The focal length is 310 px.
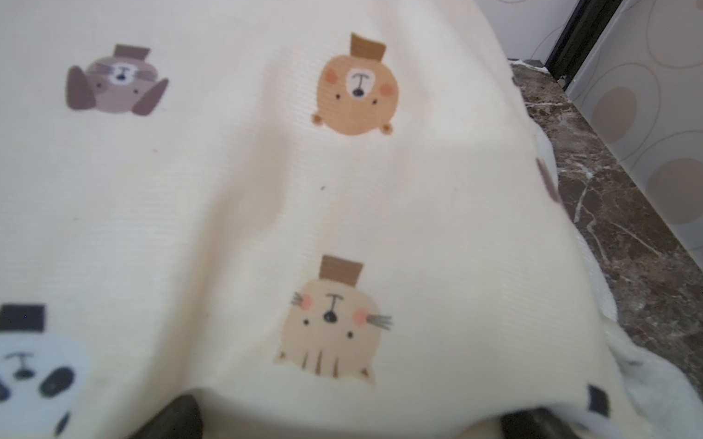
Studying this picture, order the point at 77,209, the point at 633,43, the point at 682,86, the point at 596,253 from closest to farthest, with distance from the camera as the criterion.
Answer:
1. the point at 77,209
2. the point at 596,253
3. the point at 682,86
4. the point at 633,43

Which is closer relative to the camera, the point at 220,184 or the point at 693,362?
the point at 220,184

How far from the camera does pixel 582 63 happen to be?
409mm

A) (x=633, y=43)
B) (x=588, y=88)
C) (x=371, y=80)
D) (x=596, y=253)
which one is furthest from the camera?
(x=588, y=88)

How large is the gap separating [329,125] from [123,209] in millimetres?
60

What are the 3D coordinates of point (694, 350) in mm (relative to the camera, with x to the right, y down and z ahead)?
(202, 73, 182)

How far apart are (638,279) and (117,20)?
0.306m

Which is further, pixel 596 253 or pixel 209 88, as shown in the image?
pixel 596 253

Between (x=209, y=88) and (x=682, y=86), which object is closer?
(x=209, y=88)

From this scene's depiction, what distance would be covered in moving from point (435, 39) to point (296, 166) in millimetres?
66

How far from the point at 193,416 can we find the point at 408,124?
0.092 meters

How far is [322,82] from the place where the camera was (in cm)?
9.9

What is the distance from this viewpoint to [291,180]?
8.9cm

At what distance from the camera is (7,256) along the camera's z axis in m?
0.075

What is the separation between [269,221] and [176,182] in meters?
0.026

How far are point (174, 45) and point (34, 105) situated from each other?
4.2 centimetres

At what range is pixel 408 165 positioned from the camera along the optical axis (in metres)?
0.094

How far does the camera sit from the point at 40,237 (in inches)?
3.02

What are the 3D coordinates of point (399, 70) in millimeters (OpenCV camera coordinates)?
(16, -46, 105)

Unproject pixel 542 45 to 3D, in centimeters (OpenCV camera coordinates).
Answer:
(25.4, -21.5, 42.4)

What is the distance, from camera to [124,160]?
0.278ft

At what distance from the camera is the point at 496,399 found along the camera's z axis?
2.76 inches

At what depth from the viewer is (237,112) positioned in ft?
0.300
